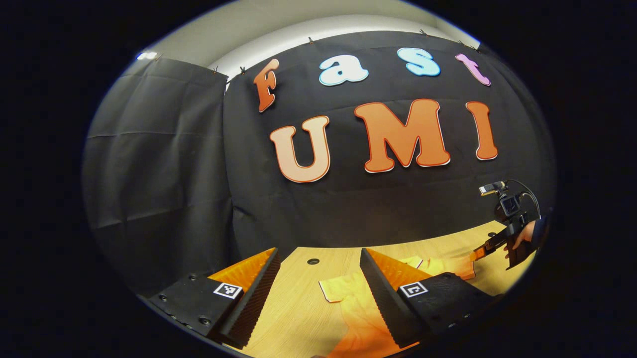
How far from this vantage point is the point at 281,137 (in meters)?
0.751

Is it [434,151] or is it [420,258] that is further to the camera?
[434,151]

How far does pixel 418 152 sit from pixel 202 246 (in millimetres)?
1087

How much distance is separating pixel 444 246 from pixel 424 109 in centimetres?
67.8

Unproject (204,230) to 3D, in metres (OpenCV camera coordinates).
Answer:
(-0.548, 0.266, 0.591)

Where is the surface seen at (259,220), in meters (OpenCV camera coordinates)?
(-0.321, 0.238, 0.801)

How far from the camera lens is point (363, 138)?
2.074 ft

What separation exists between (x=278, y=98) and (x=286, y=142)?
11.75 inches

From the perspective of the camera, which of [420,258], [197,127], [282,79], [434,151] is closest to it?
[420,258]

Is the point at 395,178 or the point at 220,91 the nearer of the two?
the point at 395,178

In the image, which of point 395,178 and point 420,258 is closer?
point 420,258

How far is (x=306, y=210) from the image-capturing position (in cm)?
77.1

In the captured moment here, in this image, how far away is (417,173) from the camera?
1.895 feet

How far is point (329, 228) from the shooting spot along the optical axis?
29.06 inches

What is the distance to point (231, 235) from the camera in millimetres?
740

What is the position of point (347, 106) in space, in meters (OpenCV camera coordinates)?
(0.128, -0.380, 0.624)

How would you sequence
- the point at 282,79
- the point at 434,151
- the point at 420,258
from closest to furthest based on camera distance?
the point at 420,258 → the point at 434,151 → the point at 282,79

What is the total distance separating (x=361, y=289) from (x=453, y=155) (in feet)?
2.286

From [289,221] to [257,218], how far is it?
0.590ft

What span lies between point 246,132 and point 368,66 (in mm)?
763

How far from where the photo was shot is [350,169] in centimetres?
67.4

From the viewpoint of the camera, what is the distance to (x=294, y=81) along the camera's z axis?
69.7 centimetres

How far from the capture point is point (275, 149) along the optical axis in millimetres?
784
